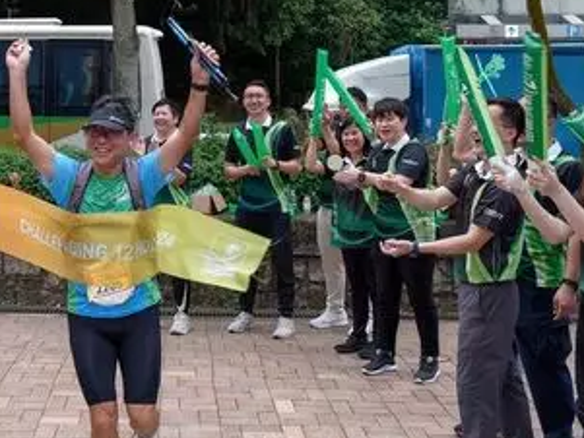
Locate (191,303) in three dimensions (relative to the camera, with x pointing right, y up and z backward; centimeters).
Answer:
(-84, -71, -1020)

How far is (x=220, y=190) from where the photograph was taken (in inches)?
423

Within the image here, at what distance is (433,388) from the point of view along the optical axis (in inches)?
304

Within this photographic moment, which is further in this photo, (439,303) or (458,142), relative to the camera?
(439,303)

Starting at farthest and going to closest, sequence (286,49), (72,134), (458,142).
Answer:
1. (286,49)
2. (72,134)
3. (458,142)

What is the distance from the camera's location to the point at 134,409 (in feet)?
16.4

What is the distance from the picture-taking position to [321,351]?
8793 millimetres

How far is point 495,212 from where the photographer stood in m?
5.26

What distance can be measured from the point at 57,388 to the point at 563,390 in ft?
10.3

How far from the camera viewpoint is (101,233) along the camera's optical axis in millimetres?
4888

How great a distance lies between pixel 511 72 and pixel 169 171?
1446 centimetres

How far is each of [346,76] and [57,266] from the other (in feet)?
50.4

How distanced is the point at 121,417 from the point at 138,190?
2281 mm

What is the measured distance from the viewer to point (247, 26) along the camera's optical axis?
2652cm

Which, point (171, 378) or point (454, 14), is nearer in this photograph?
point (171, 378)

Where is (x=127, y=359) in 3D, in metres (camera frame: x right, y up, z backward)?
(-0.67, -0.58, -4.96)

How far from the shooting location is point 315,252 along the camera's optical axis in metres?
10.1

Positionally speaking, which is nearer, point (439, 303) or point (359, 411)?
point (359, 411)

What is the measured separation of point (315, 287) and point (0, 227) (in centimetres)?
530

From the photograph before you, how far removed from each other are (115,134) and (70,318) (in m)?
0.79

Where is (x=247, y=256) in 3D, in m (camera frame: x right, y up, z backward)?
(-0.19, -0.16, -5.22)

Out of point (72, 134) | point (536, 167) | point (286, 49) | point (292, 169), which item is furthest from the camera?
point (286, 49)

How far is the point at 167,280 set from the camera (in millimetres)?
10143
